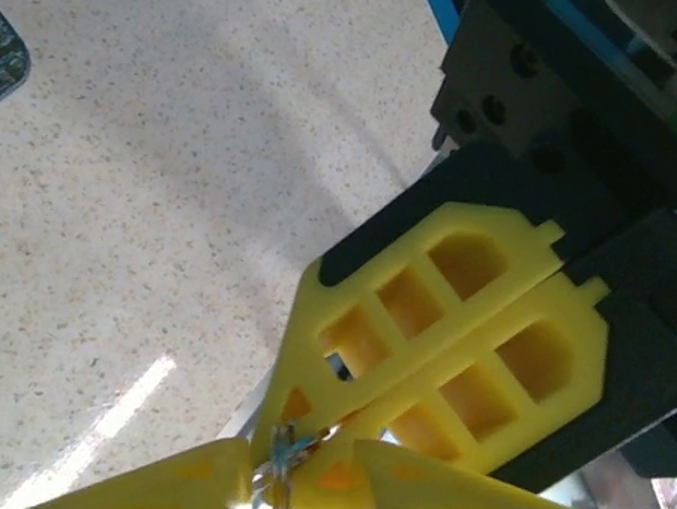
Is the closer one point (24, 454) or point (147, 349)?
point (24, 454)

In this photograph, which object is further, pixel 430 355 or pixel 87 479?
pixel 87 479

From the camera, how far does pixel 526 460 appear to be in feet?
0.307

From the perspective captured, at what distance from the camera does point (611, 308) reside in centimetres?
9.7

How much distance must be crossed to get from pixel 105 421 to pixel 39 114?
178mm

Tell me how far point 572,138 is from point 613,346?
3.8cm

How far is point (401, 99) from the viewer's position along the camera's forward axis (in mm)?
556

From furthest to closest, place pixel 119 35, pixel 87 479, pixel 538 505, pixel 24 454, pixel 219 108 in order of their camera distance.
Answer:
pixel 219 108
pixel 119 35
pixel 87 479
pixel 24 454
pixel 538 505

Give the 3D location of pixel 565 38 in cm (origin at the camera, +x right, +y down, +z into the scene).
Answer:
(4.1, -3.9, 10.9)

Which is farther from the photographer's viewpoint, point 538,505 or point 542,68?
point 542,68

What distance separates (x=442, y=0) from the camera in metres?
0.628

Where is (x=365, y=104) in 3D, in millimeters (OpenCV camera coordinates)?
(23, -132, 517)

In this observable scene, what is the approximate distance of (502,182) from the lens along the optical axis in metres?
0.104

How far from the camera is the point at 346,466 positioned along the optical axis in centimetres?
9.7

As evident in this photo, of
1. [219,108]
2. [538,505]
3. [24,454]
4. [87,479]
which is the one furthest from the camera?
[219,108]

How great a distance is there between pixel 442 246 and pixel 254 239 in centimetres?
32.4

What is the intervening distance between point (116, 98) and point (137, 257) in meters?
0.098

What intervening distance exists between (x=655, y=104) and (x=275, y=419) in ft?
0.290

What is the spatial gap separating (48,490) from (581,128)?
0.317 m

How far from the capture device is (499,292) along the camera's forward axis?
0.315 feet

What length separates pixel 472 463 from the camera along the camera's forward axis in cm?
9.5

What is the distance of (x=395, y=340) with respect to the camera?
9.9 centimetres

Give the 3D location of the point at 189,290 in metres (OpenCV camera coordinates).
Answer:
(-0.097, 0.023, 0.375)
